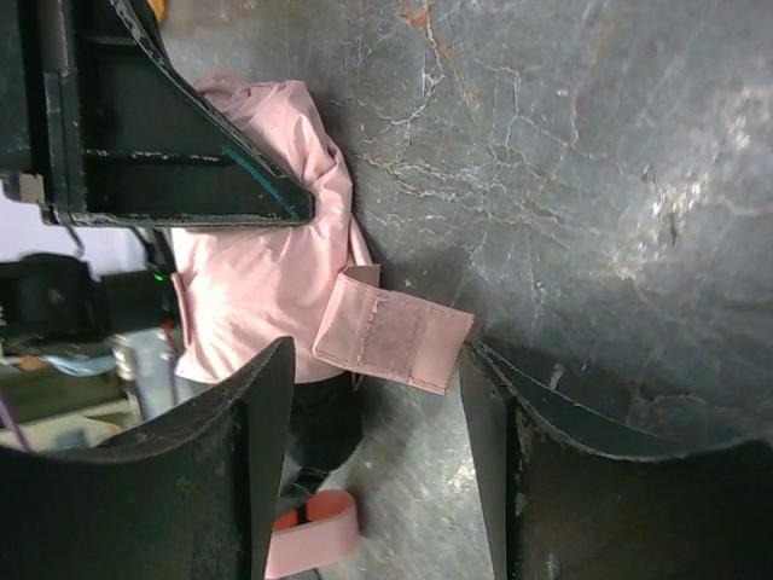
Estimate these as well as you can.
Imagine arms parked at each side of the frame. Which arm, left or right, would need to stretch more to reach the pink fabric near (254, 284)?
right
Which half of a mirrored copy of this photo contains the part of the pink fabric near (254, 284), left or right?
right
